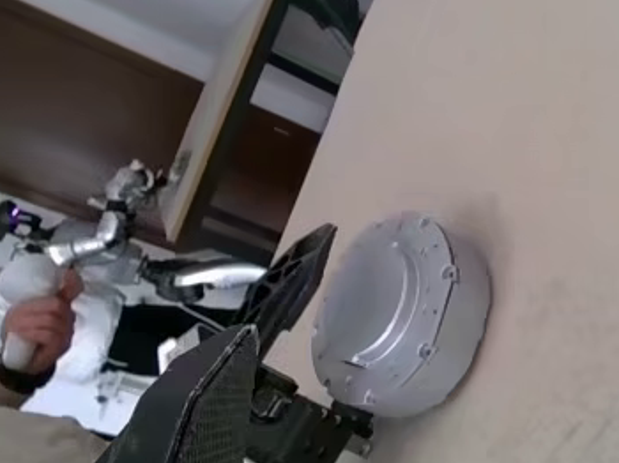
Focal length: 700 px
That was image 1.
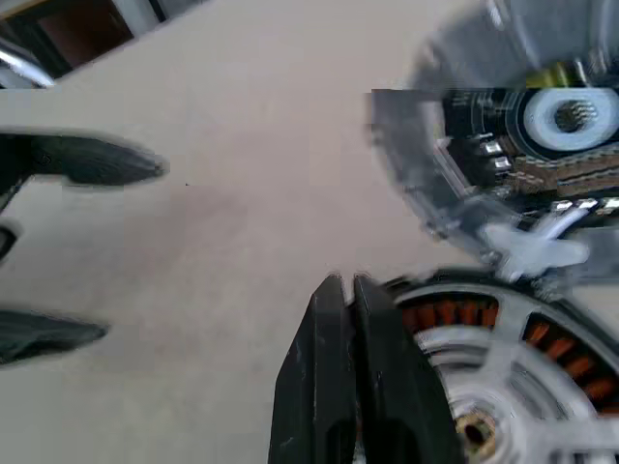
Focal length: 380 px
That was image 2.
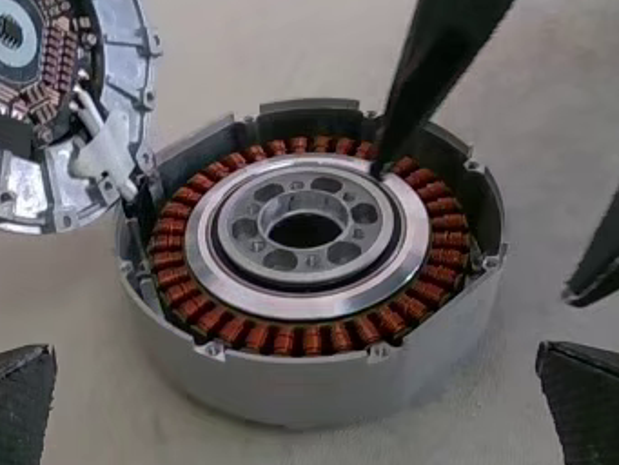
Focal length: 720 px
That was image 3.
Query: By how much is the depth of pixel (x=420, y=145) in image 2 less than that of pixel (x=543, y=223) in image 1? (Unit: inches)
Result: 7.6
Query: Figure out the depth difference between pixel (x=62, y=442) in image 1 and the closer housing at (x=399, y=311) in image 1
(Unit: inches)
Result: 19.0
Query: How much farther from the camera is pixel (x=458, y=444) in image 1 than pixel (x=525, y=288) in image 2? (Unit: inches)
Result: 7.7
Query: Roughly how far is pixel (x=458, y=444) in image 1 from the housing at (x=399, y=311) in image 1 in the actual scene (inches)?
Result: 2.6
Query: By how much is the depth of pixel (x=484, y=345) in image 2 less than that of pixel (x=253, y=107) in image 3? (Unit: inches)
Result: 3.9
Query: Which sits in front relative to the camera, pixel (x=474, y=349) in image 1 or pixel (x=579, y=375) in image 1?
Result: pixel (x=579, y=375) in image 1
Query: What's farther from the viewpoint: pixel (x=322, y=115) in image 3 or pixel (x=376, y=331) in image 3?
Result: pixel (x=322, y=115) in image 3
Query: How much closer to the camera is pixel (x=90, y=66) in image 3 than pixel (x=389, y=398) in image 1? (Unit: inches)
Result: 7.3
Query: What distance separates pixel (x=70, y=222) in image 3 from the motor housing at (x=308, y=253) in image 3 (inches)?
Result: 1.8
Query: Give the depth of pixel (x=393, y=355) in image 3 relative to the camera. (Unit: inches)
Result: 4.7
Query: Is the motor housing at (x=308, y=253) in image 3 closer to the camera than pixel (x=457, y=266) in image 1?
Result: Yes
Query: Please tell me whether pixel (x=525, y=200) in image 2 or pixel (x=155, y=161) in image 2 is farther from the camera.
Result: pixel (x=155, y=161) in image 2
